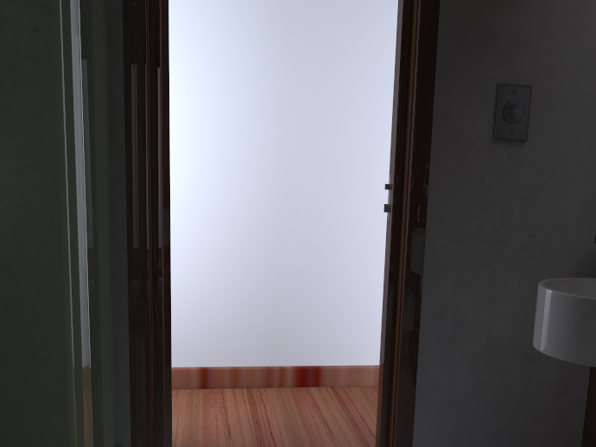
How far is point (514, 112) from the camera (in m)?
2.300
